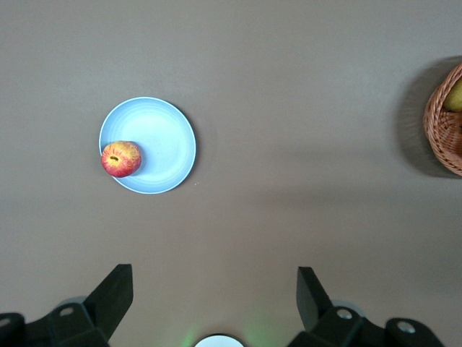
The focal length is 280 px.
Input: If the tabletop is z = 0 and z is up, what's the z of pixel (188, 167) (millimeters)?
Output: 23
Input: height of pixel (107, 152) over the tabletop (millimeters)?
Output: 60
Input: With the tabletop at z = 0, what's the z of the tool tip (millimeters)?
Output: 451
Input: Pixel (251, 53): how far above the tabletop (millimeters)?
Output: 0
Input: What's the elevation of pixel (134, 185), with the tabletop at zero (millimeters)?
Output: 16
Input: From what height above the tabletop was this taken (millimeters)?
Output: 599
